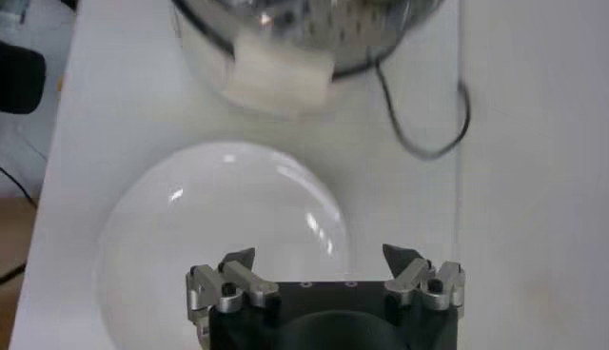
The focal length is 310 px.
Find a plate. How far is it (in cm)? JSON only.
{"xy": [229, 197], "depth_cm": 41.9}
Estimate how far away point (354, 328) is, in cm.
12.9
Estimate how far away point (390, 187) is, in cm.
49.3
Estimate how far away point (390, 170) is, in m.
0.496
